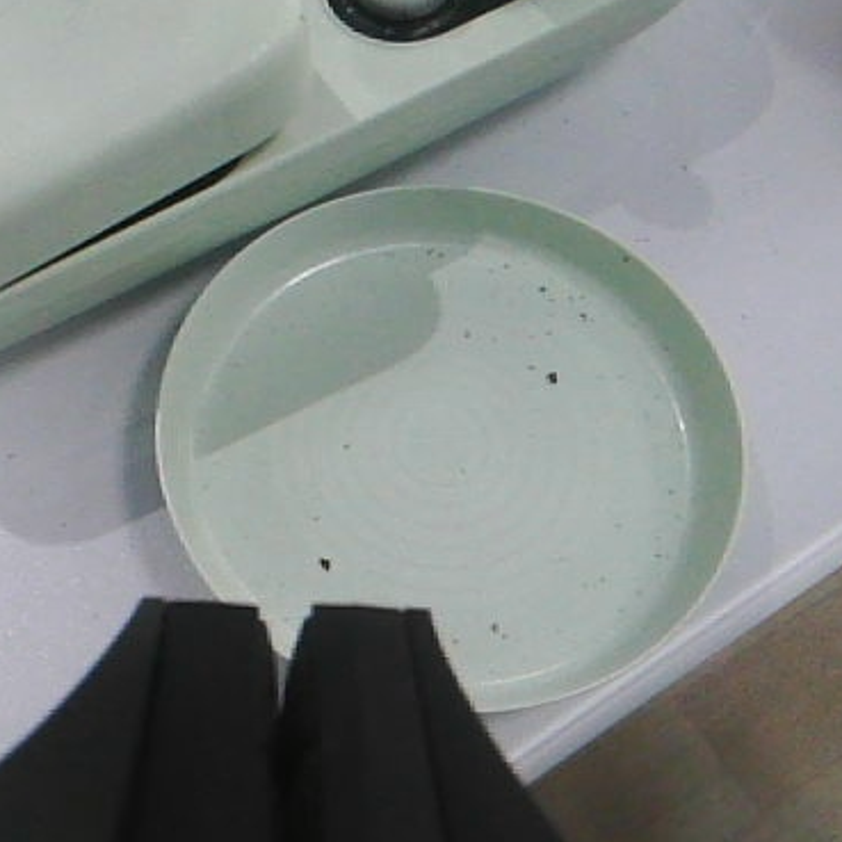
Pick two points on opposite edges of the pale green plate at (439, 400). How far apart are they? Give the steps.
Real size ≈ 18.5 cm
Edges: (170, 361), (732, 519)
Size in the image = √((732 - 170)² + (519 - 361)²) = 584 px
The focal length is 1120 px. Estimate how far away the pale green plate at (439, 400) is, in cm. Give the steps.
Distance from the camera = focal length · real size / size in the image = 1120 · 18.5 / 584 = 35.5 cm
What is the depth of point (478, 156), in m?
0.43
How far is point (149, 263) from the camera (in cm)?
36.1
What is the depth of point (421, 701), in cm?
9.7
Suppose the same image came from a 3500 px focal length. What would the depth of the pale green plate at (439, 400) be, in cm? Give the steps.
Distance from the camera = focal length · real size / size in the image = 3500 · 18.5 / 584 = 110.9 cm
